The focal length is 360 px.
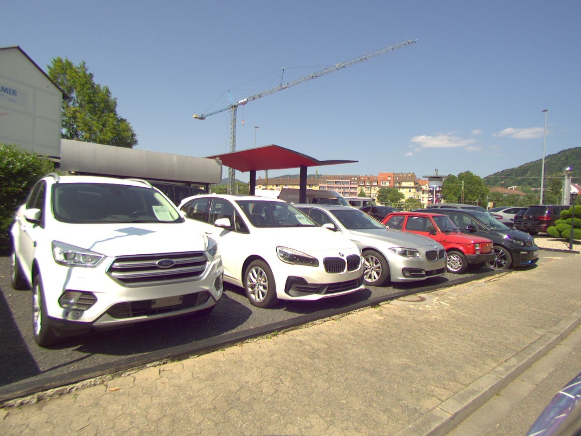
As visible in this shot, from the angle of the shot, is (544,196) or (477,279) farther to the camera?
(544,196)

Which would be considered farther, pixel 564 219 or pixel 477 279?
pixel 564 219

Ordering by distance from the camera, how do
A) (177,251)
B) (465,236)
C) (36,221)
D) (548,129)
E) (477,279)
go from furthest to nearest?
1. (548,129)
2. (465,236)
3. (477,279)
4. (36,221)
5. (177,251)

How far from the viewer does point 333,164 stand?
24418 mm

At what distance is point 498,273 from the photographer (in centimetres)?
843

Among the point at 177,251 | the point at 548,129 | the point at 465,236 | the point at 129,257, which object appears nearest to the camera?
the point at 129,257

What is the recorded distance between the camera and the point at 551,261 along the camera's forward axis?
1108 centimetres

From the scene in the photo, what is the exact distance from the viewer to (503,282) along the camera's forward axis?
300 inches

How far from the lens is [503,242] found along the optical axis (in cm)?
993

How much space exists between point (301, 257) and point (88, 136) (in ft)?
142

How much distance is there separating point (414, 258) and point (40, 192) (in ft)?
20.6

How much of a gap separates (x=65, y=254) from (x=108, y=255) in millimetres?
446

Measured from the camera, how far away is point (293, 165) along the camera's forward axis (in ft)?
72.7

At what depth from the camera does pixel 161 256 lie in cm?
333

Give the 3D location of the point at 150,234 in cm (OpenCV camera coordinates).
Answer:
(-139, 15, 354)

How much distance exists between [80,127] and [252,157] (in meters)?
28.4

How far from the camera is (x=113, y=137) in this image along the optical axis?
43222 mm

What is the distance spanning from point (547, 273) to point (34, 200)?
11.3 metres

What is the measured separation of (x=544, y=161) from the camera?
32.3m

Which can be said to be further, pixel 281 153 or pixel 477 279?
pixel 281 153

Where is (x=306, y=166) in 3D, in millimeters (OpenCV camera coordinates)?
(944, -2954, 21561)

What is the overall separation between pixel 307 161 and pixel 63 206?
54.9 feet

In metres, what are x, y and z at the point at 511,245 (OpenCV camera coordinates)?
(5.94, 0.71, 9.88)
